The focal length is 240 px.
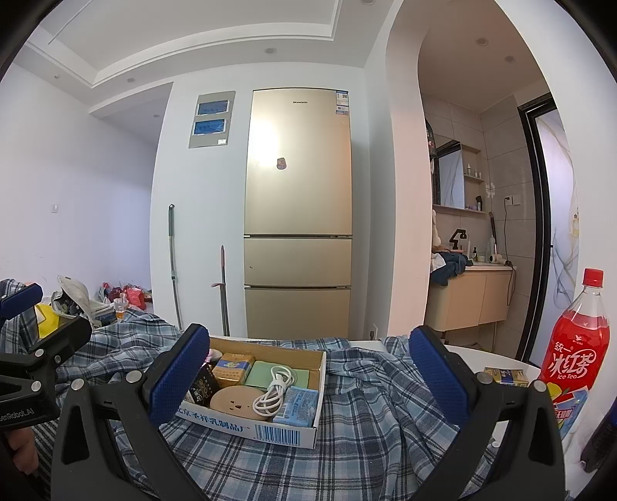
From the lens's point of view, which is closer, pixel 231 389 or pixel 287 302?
pixel 231 389

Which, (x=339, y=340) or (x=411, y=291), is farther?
(x=411, y=291)

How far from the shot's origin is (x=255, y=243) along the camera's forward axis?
1.119 meters

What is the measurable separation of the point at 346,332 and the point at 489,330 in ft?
5.042

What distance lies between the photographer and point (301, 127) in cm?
107.4

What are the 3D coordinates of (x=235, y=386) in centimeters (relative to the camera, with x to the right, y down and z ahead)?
(-10.3, 18.4, 29.2)

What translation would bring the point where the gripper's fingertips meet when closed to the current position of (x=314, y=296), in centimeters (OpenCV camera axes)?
(3.0, 15.5, 101.5)

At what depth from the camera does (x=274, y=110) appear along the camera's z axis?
105.9 cm

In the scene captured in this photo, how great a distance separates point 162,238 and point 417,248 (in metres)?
1.790

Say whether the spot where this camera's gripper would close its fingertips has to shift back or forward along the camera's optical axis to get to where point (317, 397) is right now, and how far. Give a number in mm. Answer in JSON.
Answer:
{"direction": "forward", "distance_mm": 147}

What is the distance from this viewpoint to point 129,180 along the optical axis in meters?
2.523

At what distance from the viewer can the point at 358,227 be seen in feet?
5.444

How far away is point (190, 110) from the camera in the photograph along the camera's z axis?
1504mm

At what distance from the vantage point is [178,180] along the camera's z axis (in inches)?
61.48

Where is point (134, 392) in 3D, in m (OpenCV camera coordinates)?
(-0.055, 0.043, 0.051)

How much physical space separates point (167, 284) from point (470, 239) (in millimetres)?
2504

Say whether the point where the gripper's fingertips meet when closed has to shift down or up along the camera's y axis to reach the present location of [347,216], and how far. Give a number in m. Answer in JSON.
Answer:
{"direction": "up", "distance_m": 0.236}

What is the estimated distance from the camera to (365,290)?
1.699 meters

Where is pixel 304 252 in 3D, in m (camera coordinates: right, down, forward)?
(-0.016, -0.024, 1.128)

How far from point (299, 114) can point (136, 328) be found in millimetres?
1163

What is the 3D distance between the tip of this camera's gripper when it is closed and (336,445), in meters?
0.195

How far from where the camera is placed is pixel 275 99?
1.053 m

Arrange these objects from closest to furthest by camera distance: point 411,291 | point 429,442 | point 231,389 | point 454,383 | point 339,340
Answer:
1. point 454,383
2. point 429,442
3. point 231,389
4. point 339,340
5. point 411,291

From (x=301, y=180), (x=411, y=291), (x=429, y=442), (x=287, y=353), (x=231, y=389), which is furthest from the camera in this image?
(x=411, y=291)

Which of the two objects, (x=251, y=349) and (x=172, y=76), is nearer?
(x=251, y=349)

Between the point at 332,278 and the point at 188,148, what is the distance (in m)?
1.472

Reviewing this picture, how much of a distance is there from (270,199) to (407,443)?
1.079 meters
